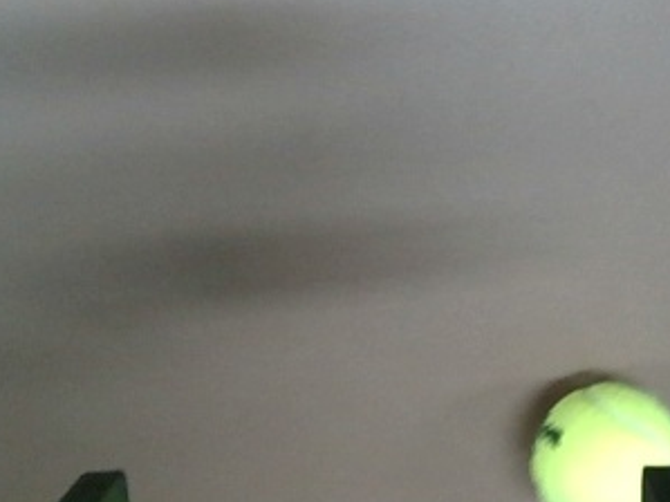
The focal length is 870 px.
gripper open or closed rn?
Looks open, the dark fingertips at the bottom corners are far apart.
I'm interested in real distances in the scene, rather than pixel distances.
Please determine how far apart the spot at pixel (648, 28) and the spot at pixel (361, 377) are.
0.21 m
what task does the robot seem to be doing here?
Probably going to pick up a tennis ball, though a single frame can't confirm it.
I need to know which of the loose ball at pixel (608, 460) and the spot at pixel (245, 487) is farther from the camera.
the spot at pixel (245, 487)
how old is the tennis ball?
can't tell from the photo
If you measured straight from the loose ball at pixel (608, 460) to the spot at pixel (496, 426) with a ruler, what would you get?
0.07 m
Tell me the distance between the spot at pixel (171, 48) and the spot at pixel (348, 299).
0.13 m
